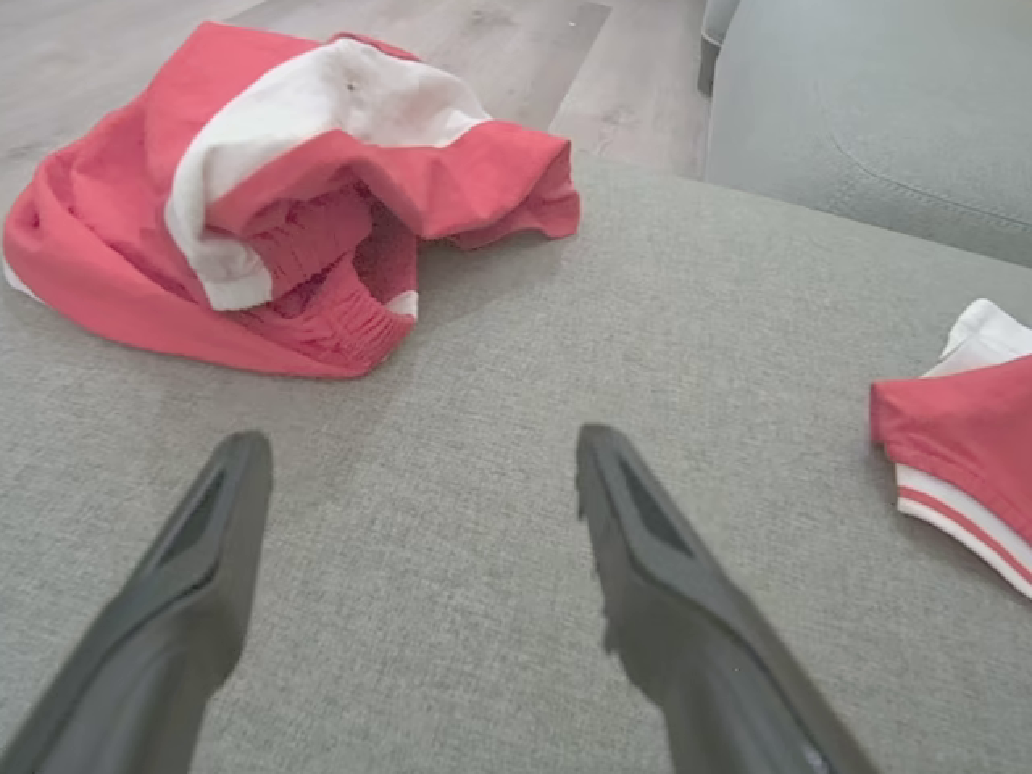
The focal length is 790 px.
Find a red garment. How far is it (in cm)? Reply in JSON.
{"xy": [215, 231], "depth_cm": 21.1}
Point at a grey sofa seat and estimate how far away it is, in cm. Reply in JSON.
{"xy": [939, 113], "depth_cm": 66.2}
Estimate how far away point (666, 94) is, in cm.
172.7
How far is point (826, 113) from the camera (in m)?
0.695
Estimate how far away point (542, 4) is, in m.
2.183
